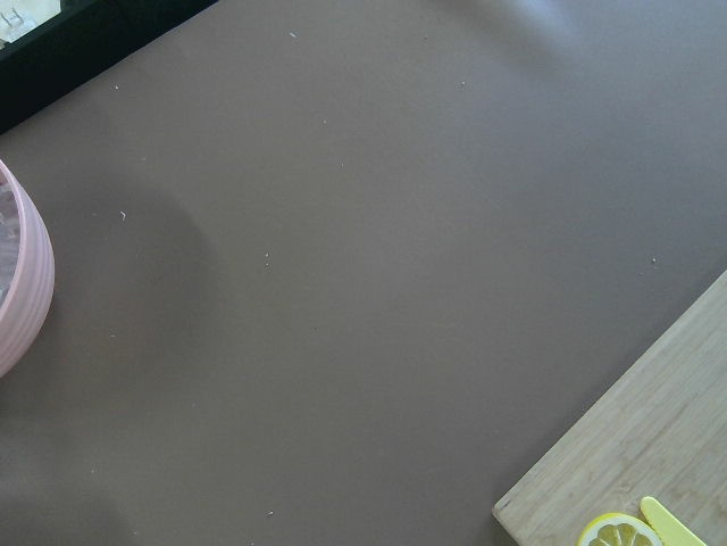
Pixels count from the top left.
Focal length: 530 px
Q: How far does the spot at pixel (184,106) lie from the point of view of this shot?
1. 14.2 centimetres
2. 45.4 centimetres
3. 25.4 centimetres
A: 2
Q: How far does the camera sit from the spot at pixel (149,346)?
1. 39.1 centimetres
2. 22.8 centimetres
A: 1
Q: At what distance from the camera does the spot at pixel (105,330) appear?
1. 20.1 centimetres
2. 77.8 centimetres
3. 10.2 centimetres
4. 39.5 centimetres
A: 4
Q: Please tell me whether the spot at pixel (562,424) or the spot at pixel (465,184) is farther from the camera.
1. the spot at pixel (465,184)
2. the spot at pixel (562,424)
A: 1
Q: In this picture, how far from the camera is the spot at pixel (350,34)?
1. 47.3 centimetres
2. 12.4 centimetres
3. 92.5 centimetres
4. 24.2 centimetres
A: 1
